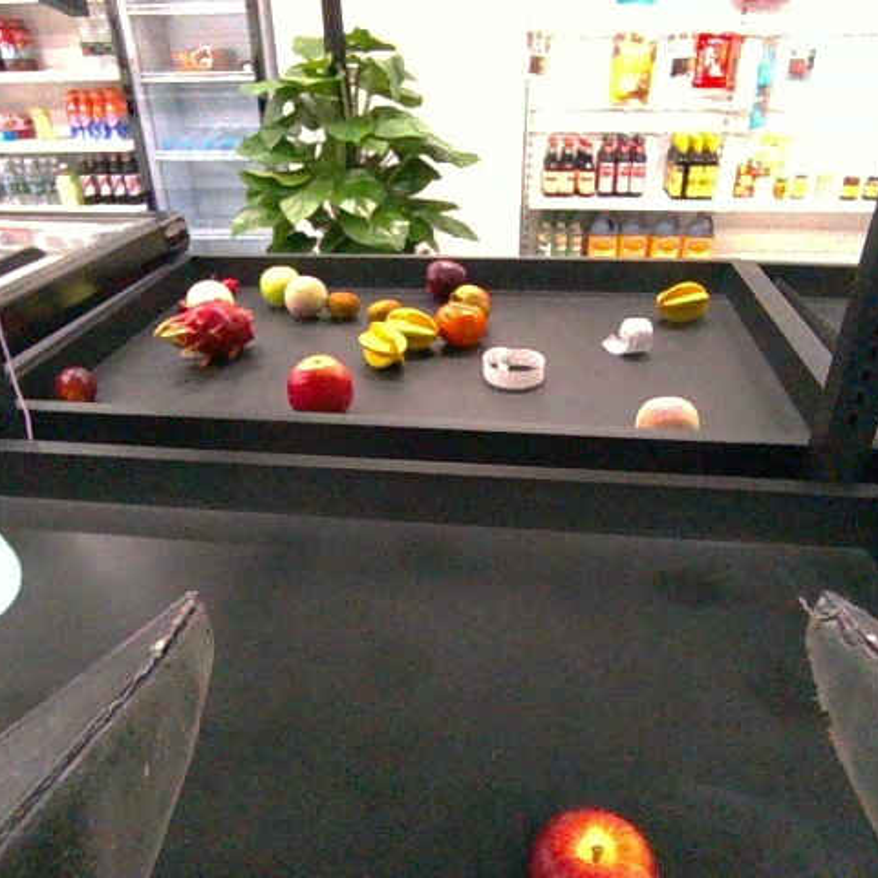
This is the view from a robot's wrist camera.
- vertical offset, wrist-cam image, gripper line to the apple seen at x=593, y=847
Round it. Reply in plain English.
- It's 35 cm down.
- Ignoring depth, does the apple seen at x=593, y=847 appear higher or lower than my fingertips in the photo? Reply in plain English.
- The apple seen at x=593, y=847 is lower in the photo.
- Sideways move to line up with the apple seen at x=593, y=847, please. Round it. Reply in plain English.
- Estimate: 9 cm to the right.
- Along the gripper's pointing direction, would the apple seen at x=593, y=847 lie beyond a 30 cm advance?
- No.
